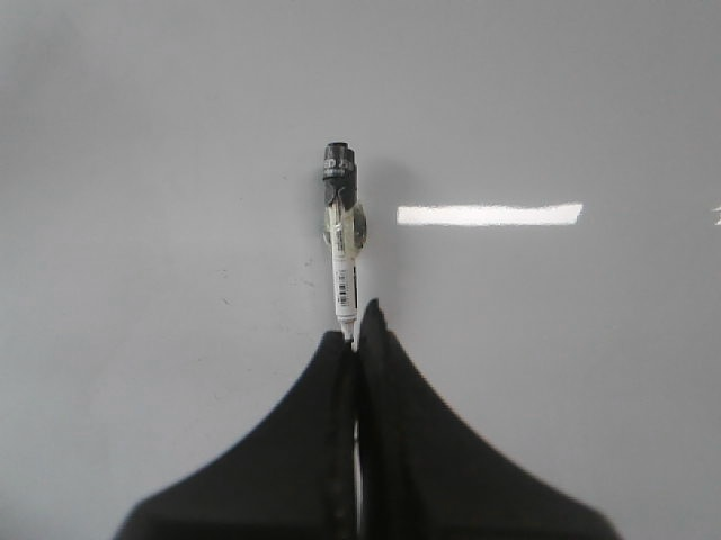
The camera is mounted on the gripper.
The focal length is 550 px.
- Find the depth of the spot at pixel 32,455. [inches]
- It's about 15.0 in away.
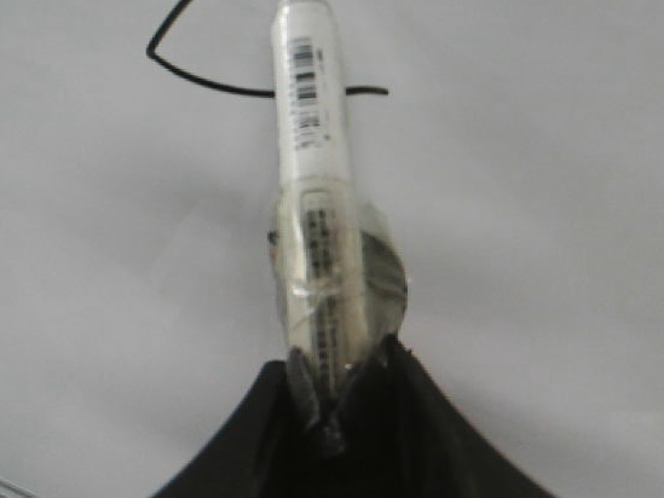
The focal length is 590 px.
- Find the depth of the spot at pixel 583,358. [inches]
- It's about 6.7 in away.
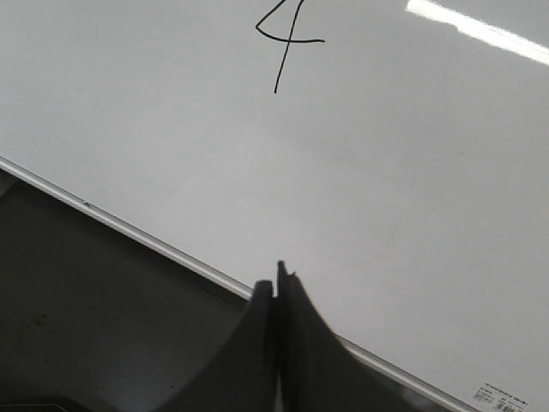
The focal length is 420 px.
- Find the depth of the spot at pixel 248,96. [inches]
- It's about 16.7 in away.
